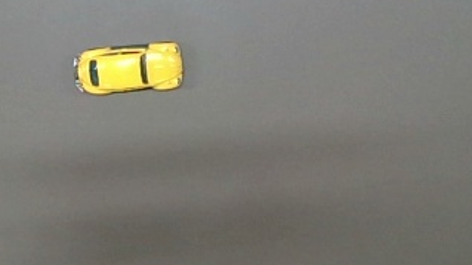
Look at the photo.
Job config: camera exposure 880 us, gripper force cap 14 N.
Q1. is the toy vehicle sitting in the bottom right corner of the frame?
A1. No, it's in the upper left part of the frame.

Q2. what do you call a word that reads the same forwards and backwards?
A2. A palindrome

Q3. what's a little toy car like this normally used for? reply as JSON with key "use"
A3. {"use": "playing with or collecting"}

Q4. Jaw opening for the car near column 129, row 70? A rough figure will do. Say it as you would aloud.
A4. four centimetres

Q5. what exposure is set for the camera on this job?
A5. 880 us

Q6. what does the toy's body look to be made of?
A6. Painted metal or plastic

